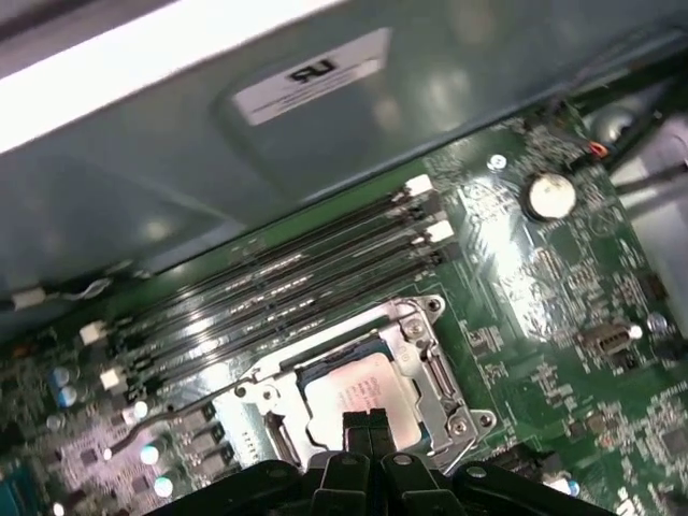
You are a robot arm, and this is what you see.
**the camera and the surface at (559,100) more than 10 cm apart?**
Yep.

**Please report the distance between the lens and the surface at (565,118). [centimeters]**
It's about 19.0 cm away.

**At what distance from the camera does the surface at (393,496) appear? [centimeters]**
Around 9.8 cm.

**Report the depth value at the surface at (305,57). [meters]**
Roughly 0.071 m from the viewpoint.

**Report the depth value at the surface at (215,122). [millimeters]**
Estimated at 80 mm.

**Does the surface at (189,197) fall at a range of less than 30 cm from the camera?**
Yep.

